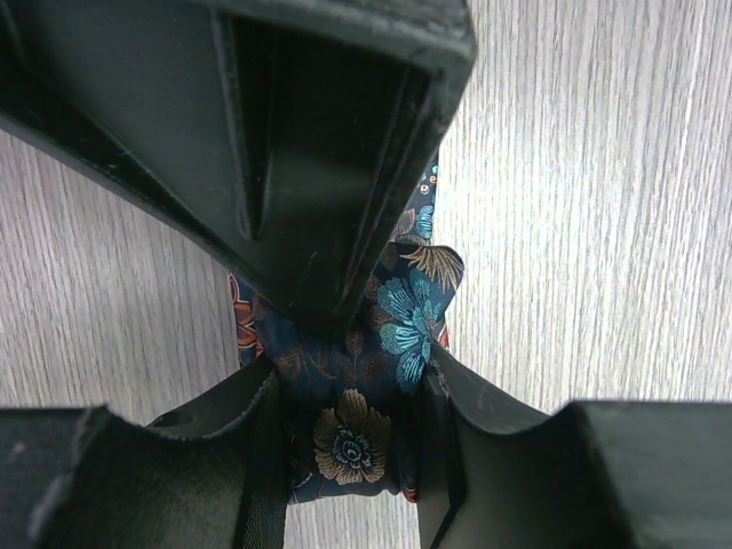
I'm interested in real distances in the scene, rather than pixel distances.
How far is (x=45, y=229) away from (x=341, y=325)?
0.387ft

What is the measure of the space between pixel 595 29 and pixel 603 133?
0.110 ft

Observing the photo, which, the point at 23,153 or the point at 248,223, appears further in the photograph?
the point at 23,153

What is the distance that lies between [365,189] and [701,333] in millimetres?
169

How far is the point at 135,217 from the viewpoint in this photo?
0.152 metres

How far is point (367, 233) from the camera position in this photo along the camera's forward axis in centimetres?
7.6

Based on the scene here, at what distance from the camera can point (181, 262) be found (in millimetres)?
156

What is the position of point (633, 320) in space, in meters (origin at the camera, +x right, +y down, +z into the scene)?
(0.101, 0.017, 0.169)

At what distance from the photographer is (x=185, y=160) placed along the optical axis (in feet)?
0.233

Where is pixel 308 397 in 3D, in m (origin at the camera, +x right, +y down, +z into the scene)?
(-0.014, 0.028, 0.106)

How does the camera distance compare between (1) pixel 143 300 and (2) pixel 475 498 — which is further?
(1) pixel 143 300

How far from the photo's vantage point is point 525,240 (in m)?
0.160

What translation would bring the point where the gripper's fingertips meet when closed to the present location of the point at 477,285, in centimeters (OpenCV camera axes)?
(4.3, -1.5, 1.4)

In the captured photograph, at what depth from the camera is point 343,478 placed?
0.350 feet

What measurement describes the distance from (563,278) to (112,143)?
0.148m

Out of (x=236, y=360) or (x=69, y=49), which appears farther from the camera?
(x=236, y=360)

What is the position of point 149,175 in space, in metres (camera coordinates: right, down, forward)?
(-0.036, -0.017, 0.074)

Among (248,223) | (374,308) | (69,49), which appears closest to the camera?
(69,49)

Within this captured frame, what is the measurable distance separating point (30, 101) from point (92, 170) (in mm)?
11

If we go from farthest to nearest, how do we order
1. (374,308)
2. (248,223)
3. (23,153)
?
1. (23,153)
2. (374,308)
3. (248,223)

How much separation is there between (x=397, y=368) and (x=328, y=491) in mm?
35

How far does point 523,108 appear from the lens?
15.1 centimetres

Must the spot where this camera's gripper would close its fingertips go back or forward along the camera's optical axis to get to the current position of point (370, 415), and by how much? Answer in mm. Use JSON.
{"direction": "back", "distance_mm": 44}

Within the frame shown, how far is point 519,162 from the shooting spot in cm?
15.5

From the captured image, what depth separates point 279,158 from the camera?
68mm

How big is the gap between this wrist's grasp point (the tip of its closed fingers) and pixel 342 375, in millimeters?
45

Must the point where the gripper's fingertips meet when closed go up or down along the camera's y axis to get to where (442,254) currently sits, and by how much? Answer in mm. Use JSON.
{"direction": "up", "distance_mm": 24}
